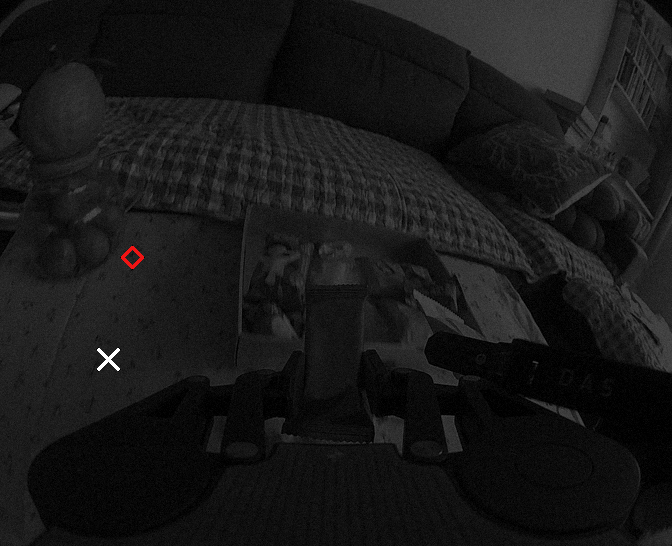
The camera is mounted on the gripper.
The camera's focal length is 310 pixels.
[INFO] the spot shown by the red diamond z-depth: 0.30 m.
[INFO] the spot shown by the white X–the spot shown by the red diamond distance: 0.13 m.
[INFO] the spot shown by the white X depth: 0.21 m.
